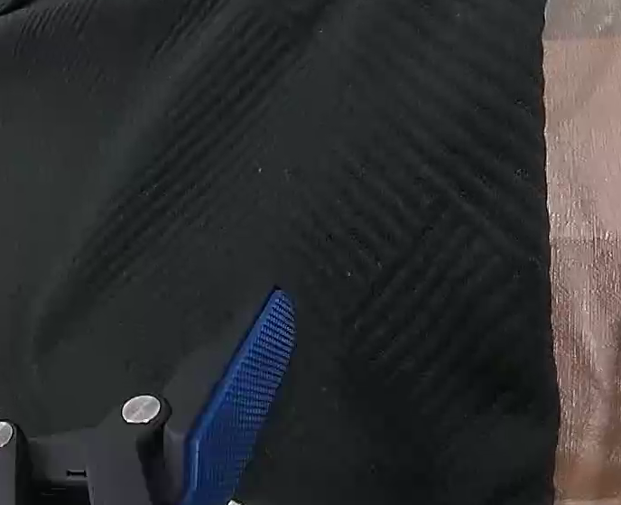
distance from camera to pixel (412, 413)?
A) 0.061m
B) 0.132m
B) 0.132m
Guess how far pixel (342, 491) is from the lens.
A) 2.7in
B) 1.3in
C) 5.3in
C) 5.3in
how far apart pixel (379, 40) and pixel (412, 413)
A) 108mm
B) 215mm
A) 108mm
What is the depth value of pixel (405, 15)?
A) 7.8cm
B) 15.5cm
B) 15.5cm
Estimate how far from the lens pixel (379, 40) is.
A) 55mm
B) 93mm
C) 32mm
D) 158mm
D) 158mm
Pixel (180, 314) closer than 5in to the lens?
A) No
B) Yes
A) No
